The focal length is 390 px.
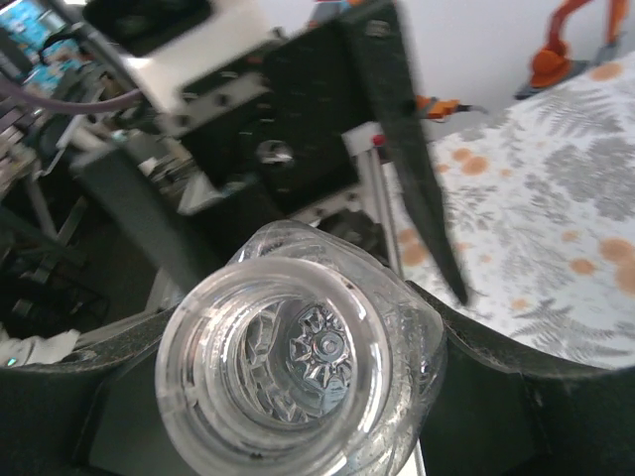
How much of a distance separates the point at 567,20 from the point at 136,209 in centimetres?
74.0

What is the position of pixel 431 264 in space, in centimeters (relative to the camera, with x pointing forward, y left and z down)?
(55.6, -15.9, 4.0)

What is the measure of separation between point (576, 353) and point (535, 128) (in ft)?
1.188

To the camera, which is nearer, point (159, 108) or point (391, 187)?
point (159, 108)

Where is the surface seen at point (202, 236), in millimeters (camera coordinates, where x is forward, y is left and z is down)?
(191, 57, 0)

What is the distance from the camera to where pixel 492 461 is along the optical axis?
0.072m

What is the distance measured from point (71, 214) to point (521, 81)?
12.623ft

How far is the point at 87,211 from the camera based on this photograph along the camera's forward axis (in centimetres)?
379.2

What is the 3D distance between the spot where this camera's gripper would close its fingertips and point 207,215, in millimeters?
77

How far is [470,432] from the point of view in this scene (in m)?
0.076

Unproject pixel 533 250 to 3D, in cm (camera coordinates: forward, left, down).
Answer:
(48.8, -26.9, 1.8)

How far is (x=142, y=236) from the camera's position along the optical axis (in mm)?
167

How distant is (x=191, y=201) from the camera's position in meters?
1.101

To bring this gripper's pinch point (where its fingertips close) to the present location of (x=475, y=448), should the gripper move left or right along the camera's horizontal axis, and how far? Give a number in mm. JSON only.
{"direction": "right", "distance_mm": 32}

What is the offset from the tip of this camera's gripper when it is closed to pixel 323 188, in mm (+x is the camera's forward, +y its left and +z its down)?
(68, -4, -46)

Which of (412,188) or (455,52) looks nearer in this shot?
(412,188)

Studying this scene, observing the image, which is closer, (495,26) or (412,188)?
(412,188)

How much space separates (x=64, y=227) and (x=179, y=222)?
390.8 centimetres

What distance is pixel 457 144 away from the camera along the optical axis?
26.53 inches

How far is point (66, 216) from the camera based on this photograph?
353.3cm

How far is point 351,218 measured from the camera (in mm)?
481

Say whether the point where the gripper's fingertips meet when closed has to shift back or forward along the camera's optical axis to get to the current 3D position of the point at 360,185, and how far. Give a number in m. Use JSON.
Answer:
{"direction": "forward", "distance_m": 0.067}

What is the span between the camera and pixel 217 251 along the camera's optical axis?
0.200 metres

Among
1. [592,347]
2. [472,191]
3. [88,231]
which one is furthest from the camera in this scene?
[88,231]

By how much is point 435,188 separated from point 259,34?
0.327 ft

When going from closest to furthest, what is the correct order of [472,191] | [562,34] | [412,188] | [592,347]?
[412,188] → [592,347] → [472,191] → [562,34]

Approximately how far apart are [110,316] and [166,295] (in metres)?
2.050
